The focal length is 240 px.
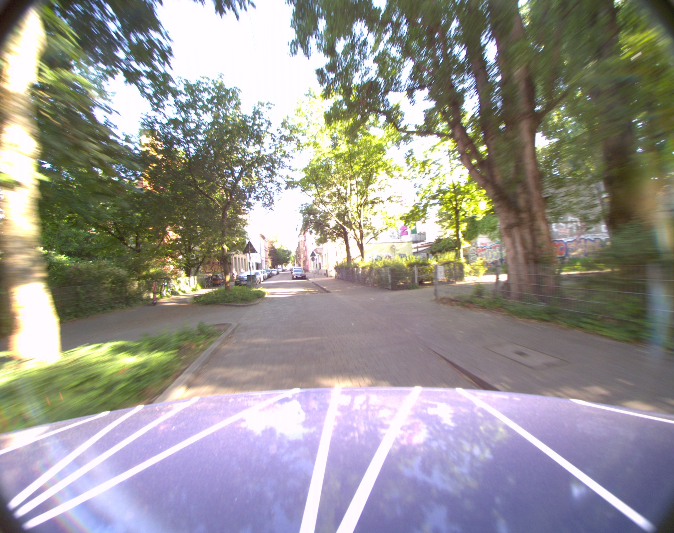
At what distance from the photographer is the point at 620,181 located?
6.64 m

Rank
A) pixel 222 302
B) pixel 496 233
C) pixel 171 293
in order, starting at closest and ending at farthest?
pixel 496 233 → pixel 222 302 → pixel 171 293

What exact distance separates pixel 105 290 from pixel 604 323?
15.1m

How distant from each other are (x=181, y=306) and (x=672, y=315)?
14.8 metres

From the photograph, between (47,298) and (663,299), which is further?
(47,298)

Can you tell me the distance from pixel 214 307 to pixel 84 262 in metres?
33.1

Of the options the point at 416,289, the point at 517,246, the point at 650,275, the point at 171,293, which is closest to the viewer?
the point at 650,275

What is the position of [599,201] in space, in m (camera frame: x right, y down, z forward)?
(7.73, -2.00, 7.00)

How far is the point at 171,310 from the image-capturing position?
34.3ft

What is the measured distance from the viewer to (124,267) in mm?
14179

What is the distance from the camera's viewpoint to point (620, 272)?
3.49 meters

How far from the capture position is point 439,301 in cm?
787

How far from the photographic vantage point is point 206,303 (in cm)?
1061

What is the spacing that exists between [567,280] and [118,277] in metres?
15.3

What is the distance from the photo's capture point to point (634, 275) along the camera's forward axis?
333 centimetres

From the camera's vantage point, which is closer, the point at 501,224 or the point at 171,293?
the point at 501,224

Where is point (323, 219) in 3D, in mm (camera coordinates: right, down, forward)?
(-1465, -4944, 23352)

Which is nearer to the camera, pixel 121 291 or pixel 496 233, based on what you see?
pixel 496 233

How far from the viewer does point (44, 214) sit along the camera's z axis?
12.1m

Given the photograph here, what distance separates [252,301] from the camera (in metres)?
10.3

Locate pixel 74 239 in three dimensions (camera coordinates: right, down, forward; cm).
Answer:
(-3296, -371, 2956)

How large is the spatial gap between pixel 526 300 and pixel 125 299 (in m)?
15.4

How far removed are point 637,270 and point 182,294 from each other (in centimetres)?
1978
